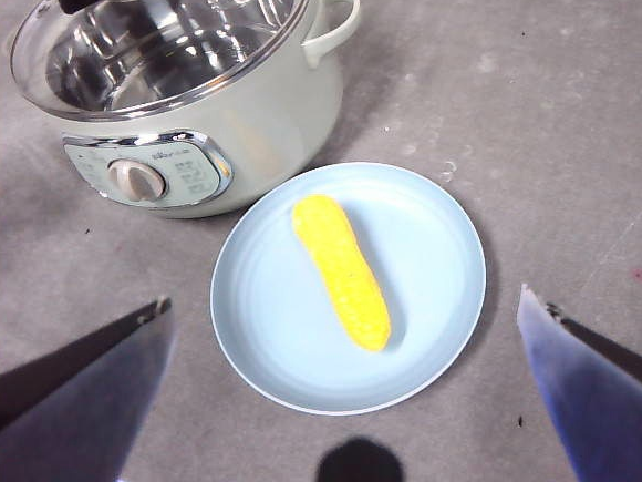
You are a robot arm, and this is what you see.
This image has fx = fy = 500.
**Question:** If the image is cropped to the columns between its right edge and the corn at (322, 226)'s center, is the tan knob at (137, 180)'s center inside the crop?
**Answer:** no

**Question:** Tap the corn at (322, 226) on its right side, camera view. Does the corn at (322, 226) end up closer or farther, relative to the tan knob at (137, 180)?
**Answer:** closer

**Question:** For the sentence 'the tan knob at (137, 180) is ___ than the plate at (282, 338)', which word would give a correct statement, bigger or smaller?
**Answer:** smaller

